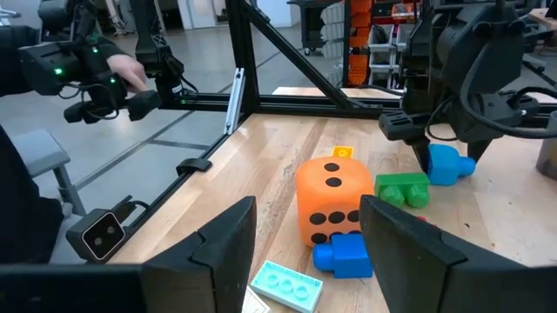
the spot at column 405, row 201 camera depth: 36.8 centimeters
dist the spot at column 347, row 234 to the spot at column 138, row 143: 250.0 centimeters
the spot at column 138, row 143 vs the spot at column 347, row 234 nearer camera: the spot at column 347, row 234
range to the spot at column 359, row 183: 28.7 centimeters
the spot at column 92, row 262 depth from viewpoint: 32.2 centimeters
